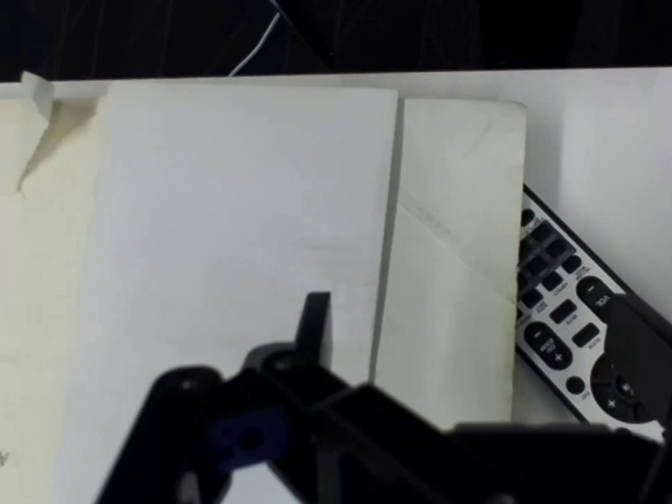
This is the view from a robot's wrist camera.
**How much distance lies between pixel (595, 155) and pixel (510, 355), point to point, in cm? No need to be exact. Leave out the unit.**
10

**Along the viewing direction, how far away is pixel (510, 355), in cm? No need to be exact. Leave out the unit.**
20

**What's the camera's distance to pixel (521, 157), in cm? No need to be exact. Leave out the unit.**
20

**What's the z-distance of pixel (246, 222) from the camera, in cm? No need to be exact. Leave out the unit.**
22

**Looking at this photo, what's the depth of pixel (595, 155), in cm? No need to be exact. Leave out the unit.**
22

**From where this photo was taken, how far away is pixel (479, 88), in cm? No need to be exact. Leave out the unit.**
23

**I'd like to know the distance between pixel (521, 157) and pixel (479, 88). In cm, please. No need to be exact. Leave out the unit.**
4

